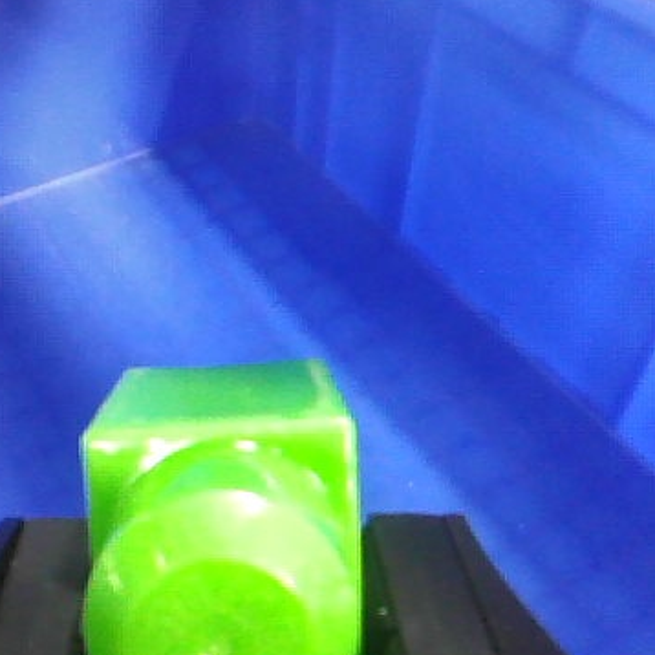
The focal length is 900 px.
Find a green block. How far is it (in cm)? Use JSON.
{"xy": [224, 487], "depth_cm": 9.3}
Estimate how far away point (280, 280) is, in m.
0.42
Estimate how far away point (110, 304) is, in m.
0.42
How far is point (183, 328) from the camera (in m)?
0.41
